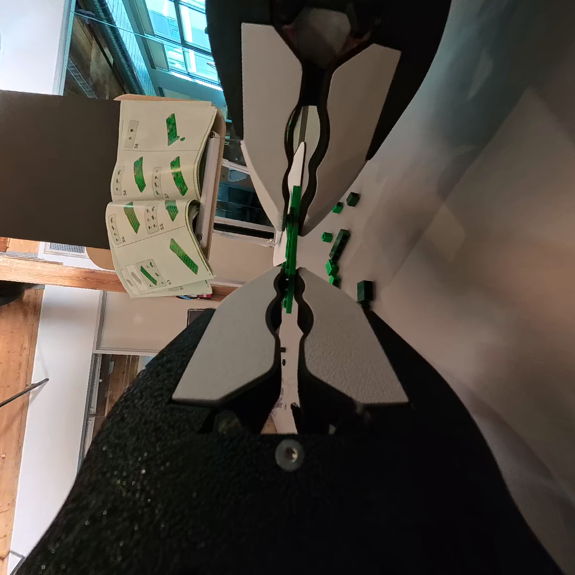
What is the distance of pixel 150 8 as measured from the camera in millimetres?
3859

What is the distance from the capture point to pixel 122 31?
362.1 cm

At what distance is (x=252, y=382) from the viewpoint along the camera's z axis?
0.068 metres

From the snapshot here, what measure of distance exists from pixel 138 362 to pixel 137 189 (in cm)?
413.7

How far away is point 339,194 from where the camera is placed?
134 millimetres

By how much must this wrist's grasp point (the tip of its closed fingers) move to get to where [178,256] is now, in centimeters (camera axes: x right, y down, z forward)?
(-18.6, -4.4, 26.8)

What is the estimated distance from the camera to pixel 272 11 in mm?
95

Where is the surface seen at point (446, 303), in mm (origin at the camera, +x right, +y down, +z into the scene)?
(83, 8, 126)

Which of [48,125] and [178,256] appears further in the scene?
[48,125]

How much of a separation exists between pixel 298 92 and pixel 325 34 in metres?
0.028

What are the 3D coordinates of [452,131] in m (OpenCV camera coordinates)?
(0.093, -0.089, 0.137)

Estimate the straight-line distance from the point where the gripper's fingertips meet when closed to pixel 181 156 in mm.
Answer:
404

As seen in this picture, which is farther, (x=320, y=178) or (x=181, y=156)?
(x=181, y=156)

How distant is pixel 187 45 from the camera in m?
4.472

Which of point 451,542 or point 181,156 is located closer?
point 451,542

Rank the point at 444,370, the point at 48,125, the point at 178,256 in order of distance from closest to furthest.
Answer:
the point at 444,370 < the point at 178,256 < the point at 48,125

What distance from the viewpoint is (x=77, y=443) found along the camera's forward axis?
332.9 cm

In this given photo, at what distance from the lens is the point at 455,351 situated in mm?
119

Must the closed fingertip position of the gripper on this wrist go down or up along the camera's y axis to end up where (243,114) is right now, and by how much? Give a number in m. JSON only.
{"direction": "up", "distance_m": 0.072}

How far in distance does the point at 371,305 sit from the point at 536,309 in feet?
0.339

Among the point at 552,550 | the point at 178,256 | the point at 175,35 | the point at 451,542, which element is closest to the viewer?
the point at 451,542

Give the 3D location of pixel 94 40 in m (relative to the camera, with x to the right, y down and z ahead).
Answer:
(-2.833, -3.623, 3.535)

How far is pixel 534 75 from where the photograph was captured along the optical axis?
101mm

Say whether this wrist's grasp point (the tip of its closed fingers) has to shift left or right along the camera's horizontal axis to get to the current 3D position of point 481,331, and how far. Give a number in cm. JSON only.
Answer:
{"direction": "right", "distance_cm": 8.7}

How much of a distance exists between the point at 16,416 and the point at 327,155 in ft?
16.184

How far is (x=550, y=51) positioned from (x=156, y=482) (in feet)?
0.627

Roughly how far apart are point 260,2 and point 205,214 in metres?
0.372
